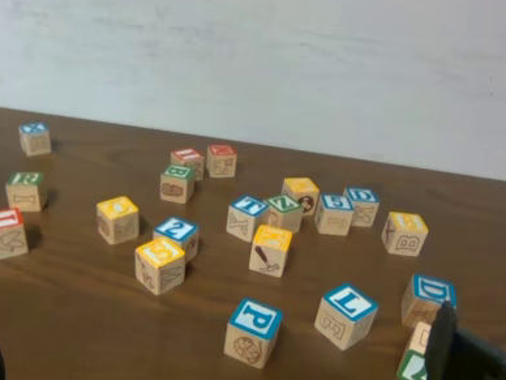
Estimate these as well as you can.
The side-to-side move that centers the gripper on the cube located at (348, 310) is 0.096 m right.
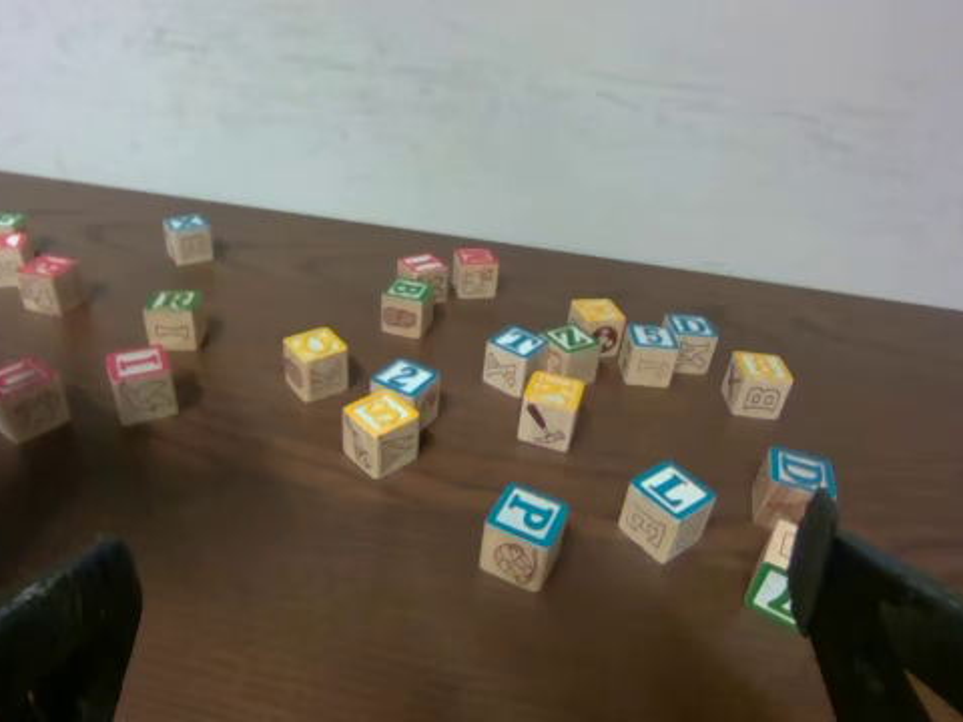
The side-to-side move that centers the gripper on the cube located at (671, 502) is 0.096 m right.
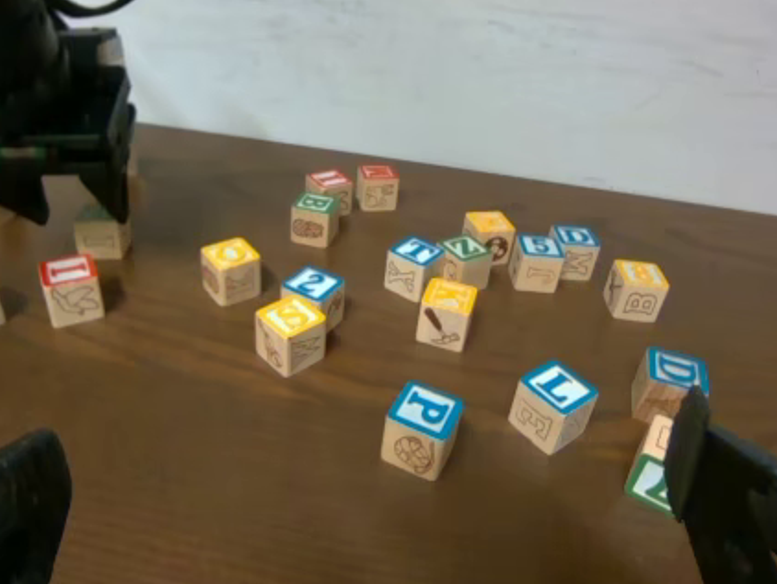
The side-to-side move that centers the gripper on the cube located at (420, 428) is 0.025 m right.
